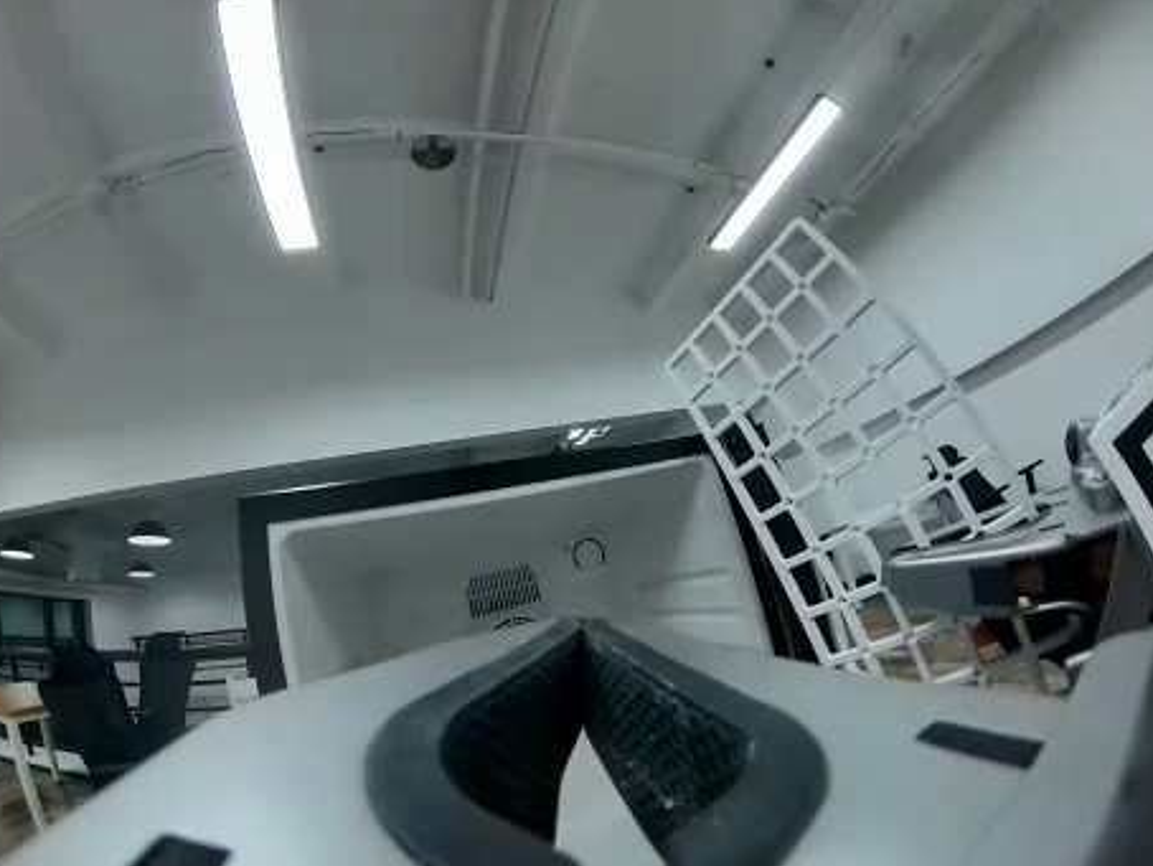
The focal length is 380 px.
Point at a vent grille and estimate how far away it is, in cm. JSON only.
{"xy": [501, 590], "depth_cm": 44.3}
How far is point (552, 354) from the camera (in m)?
3.25
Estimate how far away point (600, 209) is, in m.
2.67
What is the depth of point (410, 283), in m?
2.94
